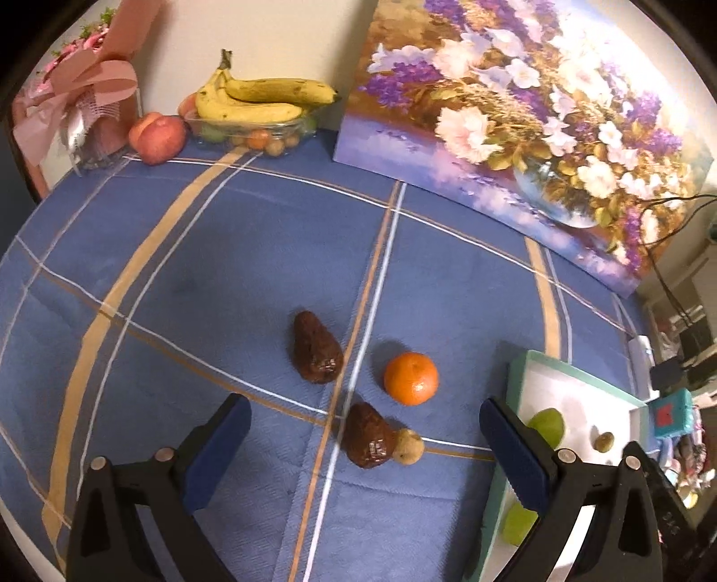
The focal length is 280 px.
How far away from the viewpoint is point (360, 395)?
0.196m

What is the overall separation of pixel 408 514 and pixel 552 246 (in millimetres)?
404

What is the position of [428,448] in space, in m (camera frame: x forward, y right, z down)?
(0.187, 0.050, 0.101)

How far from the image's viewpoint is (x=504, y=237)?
1.067ft

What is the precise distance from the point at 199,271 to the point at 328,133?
30.5cm

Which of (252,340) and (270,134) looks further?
(270,134)

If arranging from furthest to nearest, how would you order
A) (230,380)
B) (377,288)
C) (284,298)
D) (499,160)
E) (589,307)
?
1. (589,307)
2. (499,160)
3. (377,288)
4. (284,298)
5. (230,380)

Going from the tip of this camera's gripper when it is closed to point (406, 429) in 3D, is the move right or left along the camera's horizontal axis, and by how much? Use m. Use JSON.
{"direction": "right", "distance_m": 0.031}

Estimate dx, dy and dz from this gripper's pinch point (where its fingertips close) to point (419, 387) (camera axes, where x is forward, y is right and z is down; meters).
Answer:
(0.050, 0.039, 0.015)

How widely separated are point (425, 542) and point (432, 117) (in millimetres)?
424

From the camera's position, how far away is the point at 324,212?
10.68 inches

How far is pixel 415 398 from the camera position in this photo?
18.2 centimetres

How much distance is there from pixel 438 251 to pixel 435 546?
27.7 cm

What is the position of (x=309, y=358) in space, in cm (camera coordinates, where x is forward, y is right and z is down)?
(17.6, -3.5, 2.9)

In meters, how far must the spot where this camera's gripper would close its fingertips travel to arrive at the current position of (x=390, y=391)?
0.062

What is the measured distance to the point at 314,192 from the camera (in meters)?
0.284

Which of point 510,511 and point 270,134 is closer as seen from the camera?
point 510,511

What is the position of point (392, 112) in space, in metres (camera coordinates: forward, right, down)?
(0.264, 0.036, -0.243)

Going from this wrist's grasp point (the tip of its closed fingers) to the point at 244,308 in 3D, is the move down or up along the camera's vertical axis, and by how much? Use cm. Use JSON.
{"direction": "up", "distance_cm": 4.0}

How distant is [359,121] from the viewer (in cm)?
27.9

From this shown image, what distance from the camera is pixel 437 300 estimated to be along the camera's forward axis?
0.248m

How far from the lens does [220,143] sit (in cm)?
30.3

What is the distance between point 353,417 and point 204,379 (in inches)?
4.43

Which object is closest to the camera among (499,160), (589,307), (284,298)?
(284,298)

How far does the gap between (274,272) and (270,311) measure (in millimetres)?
37

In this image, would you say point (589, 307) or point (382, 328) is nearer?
point (382, 328)

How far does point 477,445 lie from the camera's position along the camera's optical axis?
195 millimetres
